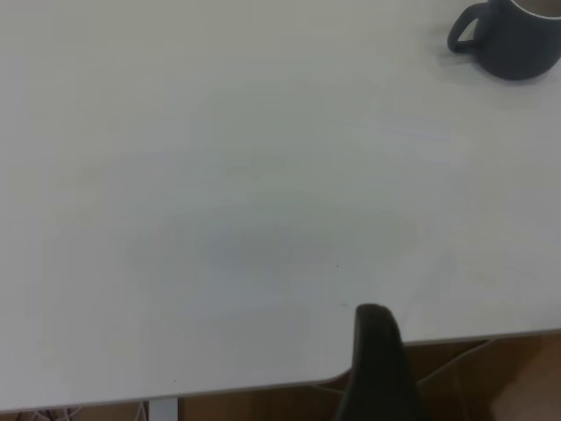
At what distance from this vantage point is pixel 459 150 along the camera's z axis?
1.757 feet

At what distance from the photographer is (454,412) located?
1254mm

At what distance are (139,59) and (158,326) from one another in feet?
0.95

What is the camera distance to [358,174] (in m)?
0.52

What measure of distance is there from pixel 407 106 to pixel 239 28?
0.20 metres

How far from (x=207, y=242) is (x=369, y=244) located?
14.6cm

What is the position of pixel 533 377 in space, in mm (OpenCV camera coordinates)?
(598, 396, 1288)

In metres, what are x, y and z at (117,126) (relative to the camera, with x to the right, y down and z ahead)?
(-0.161, -0.083, 0.544)

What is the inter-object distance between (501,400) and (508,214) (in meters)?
0.93

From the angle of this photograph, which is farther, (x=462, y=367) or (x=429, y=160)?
(x=462, y=367)

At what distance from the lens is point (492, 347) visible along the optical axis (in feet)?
4.33

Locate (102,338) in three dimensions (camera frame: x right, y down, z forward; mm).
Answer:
(-146, 106, 452)

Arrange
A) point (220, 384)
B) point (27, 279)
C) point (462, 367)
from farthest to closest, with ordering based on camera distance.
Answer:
point (462, 367)
point (27, 279)
point (220, 384)

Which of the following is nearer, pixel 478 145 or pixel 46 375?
pixel 46 375

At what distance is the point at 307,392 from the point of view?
4.126ft

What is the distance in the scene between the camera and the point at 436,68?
581 millimetres

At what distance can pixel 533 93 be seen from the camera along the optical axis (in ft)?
1.86

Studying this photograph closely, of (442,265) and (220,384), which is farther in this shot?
(442,265)

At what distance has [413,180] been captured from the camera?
1.709 feet

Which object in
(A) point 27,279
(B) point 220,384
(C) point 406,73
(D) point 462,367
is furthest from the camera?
(D) point 462,367

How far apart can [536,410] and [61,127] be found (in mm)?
1204

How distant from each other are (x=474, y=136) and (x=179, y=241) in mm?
306

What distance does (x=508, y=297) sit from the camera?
470mm
